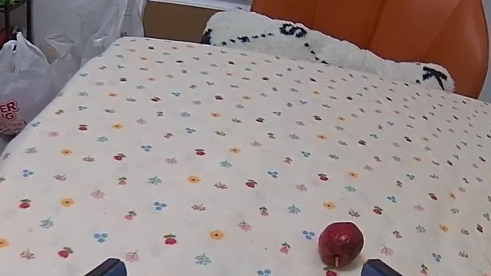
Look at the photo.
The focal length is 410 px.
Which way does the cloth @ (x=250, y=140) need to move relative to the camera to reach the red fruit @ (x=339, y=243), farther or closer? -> closer
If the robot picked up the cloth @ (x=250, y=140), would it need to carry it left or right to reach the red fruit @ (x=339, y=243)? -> right
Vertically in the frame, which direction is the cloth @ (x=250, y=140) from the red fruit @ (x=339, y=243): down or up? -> up
